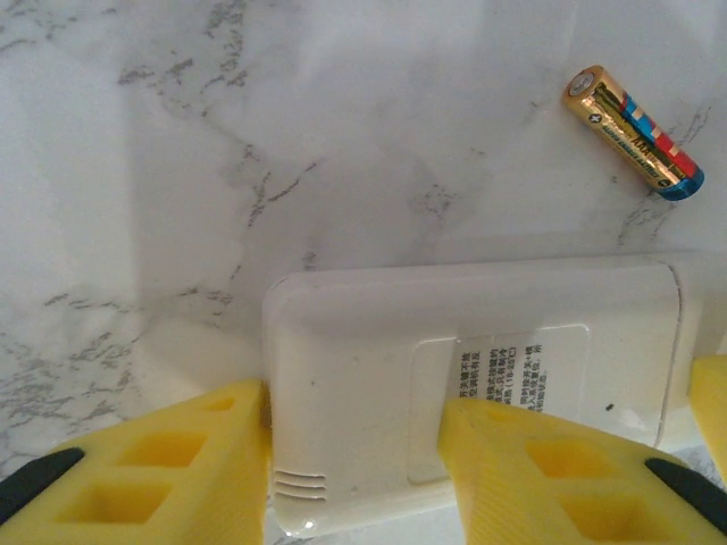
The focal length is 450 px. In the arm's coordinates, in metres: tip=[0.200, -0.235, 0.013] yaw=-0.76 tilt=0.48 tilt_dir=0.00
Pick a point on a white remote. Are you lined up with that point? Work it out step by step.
White remote: pixel (477, 341)
Where the gripper would land: (366, 409)
Offset right in the picture ≈ 0.019 m
Offset up in the picture ≈ 0.018 m
Picture right, in the arm's axes = (cos(yaw), sin(yaw)) = (cos(-0.76), sin(-0.76)) = (0.725, -0.689)
Picture up, in the arm's axes = (-sin(yaw), cos(yaw)) = (0.689, 0.725)
Move = offset right × picture right + offset up × picture up = 0.019 × (0.725, -0.689) + 0.018 × (0.689, 0.725) = (0.026, 0.000) m
Target = tip + move = (0.200, -0.235) + (0.026, 0.000) = (0.226, -0.235) m
Length of the move = √(0.026² + 0.000²) = 0.026 m
Lined up (within 0.02 m)? 0.026 ≥ 0.02, so no
